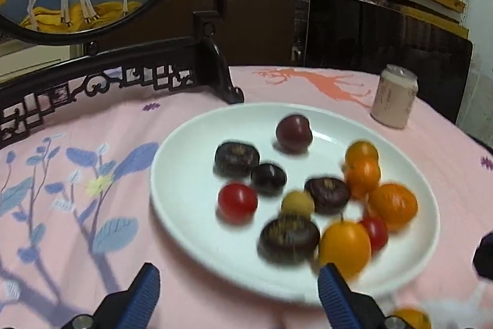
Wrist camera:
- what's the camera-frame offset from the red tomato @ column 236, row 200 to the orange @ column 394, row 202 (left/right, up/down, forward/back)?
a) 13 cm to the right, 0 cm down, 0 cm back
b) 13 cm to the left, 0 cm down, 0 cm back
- a
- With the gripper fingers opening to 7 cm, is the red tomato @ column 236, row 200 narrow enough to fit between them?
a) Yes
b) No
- a
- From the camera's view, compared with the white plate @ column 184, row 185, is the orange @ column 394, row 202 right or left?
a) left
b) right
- b
